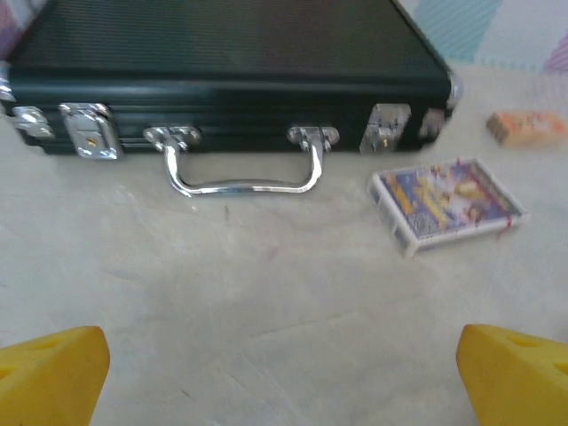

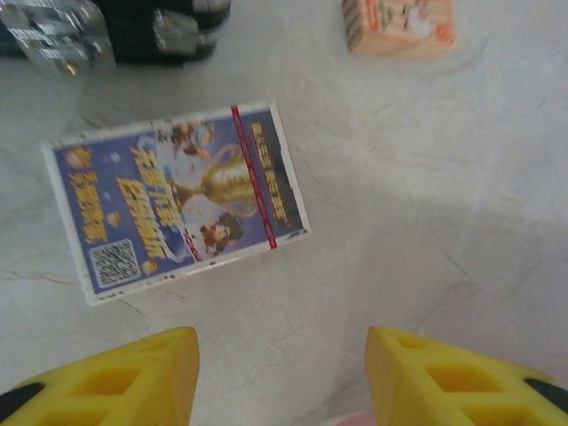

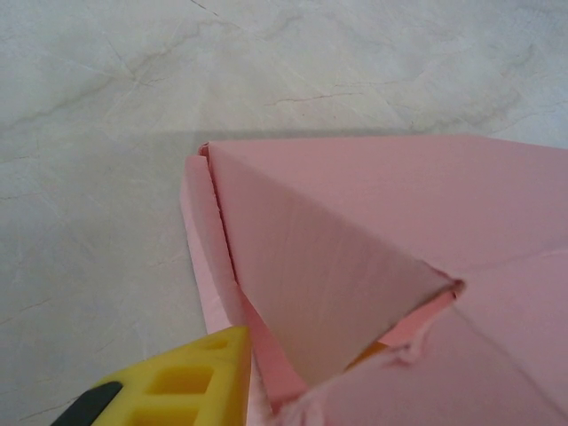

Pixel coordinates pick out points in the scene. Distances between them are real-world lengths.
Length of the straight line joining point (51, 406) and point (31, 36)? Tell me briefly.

About 6.0 inches.

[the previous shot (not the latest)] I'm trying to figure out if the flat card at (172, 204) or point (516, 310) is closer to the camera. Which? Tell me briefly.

The flat card at (172, 204).

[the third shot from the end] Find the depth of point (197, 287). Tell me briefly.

About 7.7 inches from the camera.

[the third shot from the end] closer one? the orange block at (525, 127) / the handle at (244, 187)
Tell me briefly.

Going with the handle.

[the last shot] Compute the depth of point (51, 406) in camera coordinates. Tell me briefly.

Its depth is about 4.4 inches.

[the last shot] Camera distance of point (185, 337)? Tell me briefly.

Looks like 5.3 inches.

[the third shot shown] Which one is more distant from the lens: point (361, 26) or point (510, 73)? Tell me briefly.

I think point (510, 73).

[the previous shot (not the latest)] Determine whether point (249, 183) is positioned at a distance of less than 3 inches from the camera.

nope

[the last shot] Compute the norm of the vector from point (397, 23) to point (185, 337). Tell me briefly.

Straight line: 10.8 inches.

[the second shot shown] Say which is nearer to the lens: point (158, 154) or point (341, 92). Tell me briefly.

Point (158, 154) is the nearer one.

